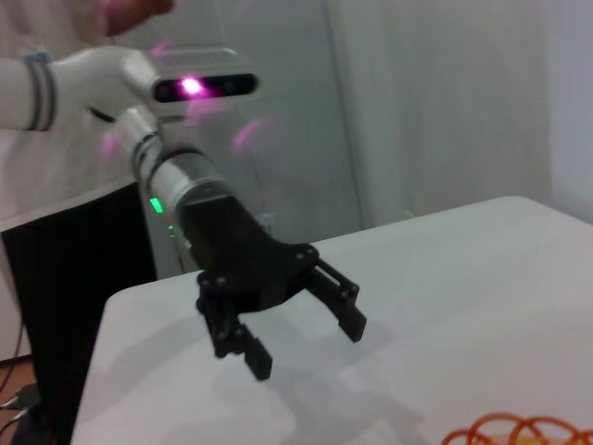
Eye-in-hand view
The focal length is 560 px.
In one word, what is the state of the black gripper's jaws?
Open
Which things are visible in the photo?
Robot arm, gripper, white table, orange looped object
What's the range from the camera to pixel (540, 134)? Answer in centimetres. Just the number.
85.0
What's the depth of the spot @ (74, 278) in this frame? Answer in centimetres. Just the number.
118.9
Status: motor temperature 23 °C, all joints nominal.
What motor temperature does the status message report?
The reported motor temperature is 23 °C.
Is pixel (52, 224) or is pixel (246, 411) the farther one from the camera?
pixel (52, 224)
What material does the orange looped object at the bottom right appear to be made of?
Thin wire or plastic strands
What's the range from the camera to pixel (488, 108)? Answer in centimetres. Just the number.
97.8
